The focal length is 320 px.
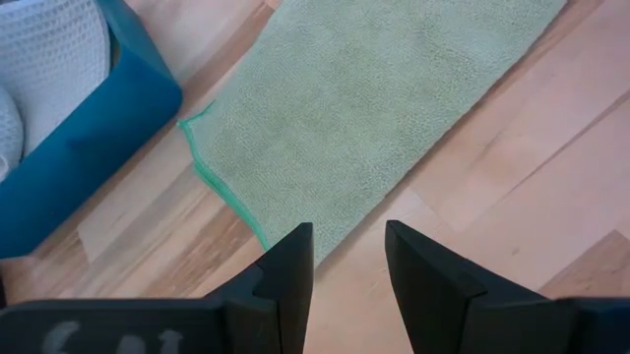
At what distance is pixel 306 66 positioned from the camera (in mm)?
243

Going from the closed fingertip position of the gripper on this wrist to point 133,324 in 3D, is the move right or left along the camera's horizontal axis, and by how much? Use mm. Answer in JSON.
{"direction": "left", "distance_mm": 31}

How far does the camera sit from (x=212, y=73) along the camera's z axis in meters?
0.280

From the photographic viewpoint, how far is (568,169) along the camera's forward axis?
6.53 inches

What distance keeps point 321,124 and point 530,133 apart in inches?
5.01

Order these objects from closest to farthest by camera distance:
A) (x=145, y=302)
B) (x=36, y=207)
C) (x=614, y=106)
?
(x=145, y=302) < (x=614, y=106) < (x=36, y=207)

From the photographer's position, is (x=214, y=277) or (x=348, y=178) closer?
(x=348, y=178)

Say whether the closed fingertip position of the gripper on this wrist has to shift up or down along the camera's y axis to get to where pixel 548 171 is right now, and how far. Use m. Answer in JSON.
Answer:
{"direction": "up", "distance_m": 0.024}

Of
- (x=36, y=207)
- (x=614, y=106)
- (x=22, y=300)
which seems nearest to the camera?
(x=614, y=106)

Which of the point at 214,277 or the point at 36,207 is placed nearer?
the point at 214,277

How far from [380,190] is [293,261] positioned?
132 millimetres

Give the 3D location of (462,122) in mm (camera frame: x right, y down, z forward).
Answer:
(87, -35, 192)

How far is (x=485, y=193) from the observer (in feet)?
0.583

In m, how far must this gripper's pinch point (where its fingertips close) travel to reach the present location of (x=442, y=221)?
0.095

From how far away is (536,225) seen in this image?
0.165 meters

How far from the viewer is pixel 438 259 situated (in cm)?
7.5

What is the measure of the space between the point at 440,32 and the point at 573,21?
0.072 metres

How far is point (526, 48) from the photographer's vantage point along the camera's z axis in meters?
0.188

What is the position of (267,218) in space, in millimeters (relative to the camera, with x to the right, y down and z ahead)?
(-35, 27, 222)

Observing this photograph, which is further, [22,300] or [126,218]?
[22,300]

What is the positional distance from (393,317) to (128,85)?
0.242 m

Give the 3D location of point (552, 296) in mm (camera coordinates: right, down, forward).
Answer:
(116, 57, 156)

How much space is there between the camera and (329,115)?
22.6 centimetres

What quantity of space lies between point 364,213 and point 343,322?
6.6 cm

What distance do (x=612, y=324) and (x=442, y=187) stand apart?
15.8 centimetres

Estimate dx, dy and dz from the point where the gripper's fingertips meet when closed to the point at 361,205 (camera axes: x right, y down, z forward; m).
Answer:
(0.017, -0.003, 0.092)

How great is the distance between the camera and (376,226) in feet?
0.641
